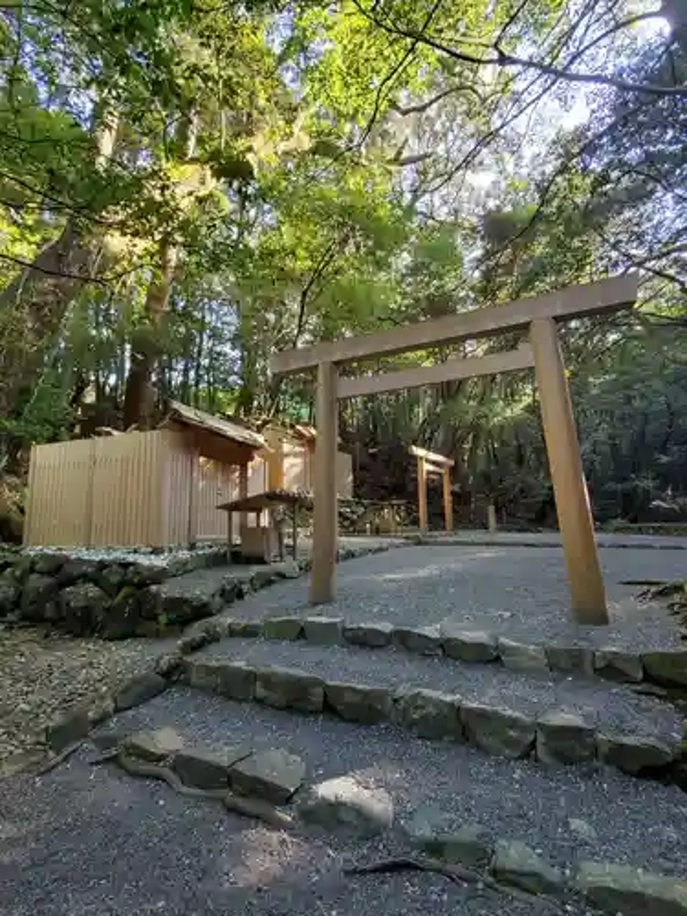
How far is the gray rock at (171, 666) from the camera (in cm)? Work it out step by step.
Endpoints: (155, 665), (183, 665)
True span: about 20.5 cm
Span in the image = 183 - 155 = 28 px
Focal length: about 480 px
Distance = focal length * true span / span in the image = 480 * 20.5 / 28 = 351.4 cm
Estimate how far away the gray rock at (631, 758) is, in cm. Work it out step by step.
Endpoints: (597, 746), (675, 760)
True span: about 33.9 cm
Span in the image = sqrt((675 - 597)^2 + (760 - 746)^2) = 79 px
Distance = focal length * true span / span in the image = 480 * 33.9 / 79 = 206.0 cm
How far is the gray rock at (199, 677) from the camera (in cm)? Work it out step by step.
Endpoints: (183, 677), (219, 677)
True span: about 24.4 cm
Span in the image = 219 - 183 = 36 px
Distance = focal length * true span / span in the image = 480 * 24.4 / 36 = 325.3 cm
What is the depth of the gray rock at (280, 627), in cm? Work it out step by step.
Endpoints: (263, 626), (302, 629)
True span: about 30.7 cm
Span in the image = sqrt((302 - 263)^2 + (629 - 626)^2) = 39 px
Distance = focal length * true span / span in the image = 480 * 30.7 / 39 = 377.8 cm
